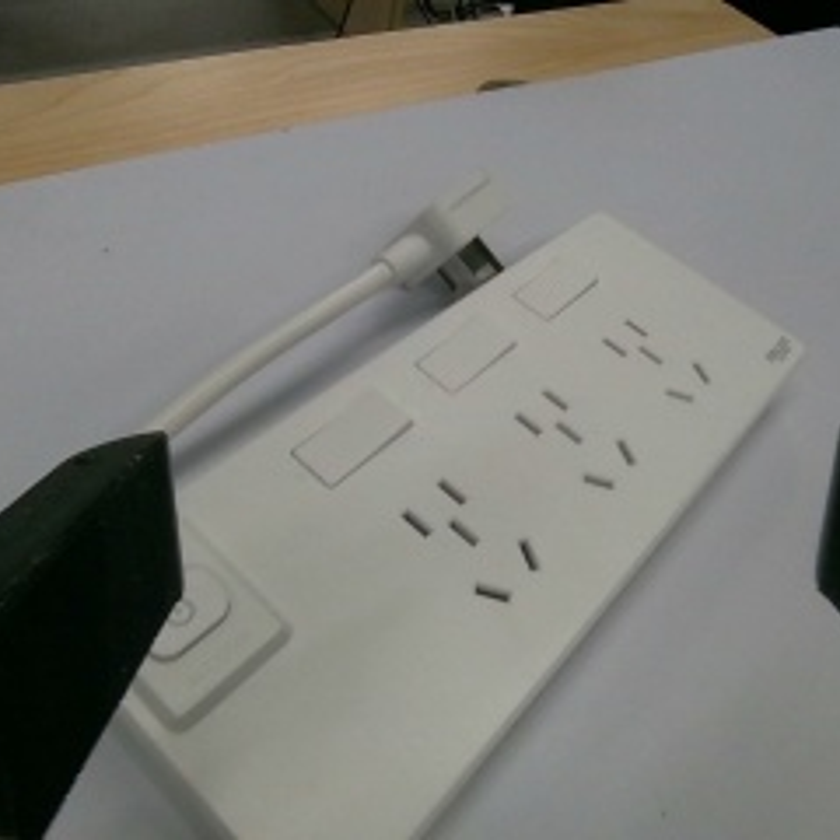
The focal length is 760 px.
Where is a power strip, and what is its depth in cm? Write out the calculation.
Location: (421, 533)
Edges: (295, 417), (572, 643)
Apparent span = √((572 - 295)² + (643 - 417)²) = 357 px
Actual span ≈ 8.2 cm
Depth = focal length · actual span / apparent span = 760 · 8.2 / 357 = 17.5 cm
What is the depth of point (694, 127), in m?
0.368
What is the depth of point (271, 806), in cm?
13.3
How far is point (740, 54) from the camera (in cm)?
43.3
